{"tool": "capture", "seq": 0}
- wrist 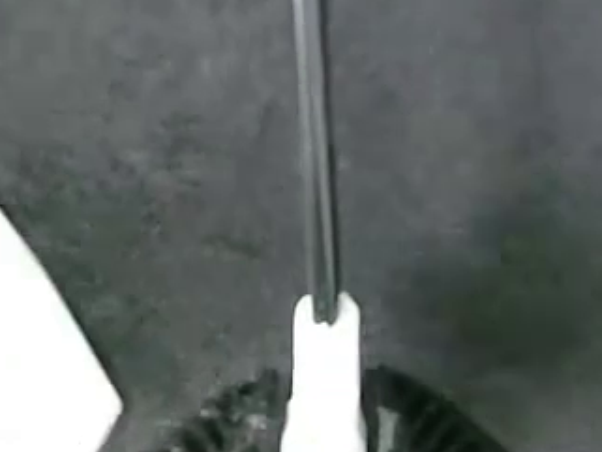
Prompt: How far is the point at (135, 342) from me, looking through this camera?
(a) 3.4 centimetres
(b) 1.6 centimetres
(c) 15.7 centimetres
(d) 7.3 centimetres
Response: c

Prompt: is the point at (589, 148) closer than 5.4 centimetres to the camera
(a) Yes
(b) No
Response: b

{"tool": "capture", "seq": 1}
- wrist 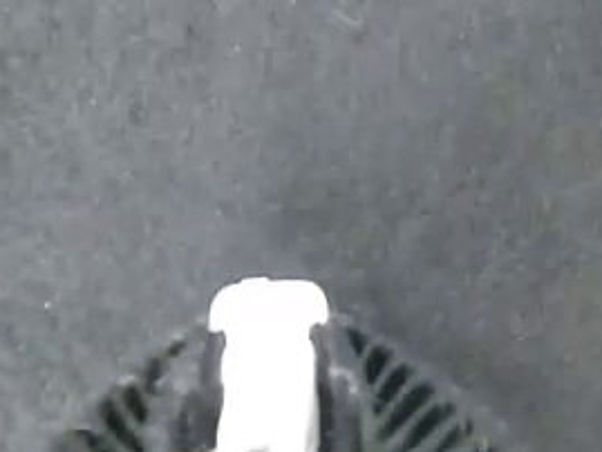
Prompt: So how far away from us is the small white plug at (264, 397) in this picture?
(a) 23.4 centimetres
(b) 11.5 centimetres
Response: b

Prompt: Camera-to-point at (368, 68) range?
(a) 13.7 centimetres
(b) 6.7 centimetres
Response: a

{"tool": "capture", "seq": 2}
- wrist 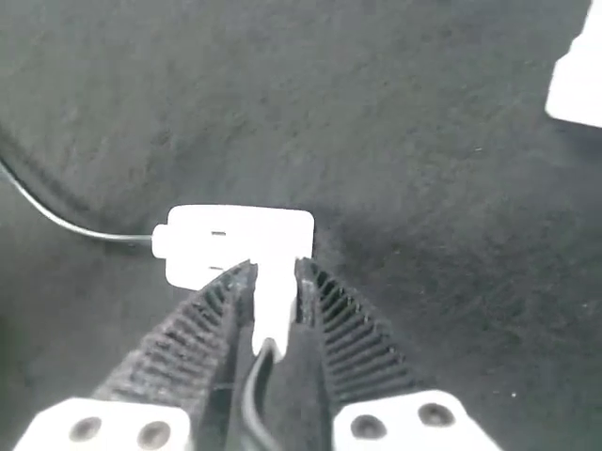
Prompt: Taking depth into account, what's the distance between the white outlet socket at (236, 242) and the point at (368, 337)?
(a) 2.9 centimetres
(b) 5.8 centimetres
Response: b

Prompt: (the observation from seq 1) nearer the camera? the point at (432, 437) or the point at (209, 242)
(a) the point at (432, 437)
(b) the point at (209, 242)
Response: a

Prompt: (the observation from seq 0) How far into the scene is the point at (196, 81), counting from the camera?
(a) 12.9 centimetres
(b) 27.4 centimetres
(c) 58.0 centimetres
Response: a

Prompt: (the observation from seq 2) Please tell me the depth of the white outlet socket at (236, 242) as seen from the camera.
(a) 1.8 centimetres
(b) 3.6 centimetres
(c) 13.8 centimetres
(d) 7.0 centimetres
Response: c

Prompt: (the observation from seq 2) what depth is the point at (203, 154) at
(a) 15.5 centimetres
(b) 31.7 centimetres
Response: a

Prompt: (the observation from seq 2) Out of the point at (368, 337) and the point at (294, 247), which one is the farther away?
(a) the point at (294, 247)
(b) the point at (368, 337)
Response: a

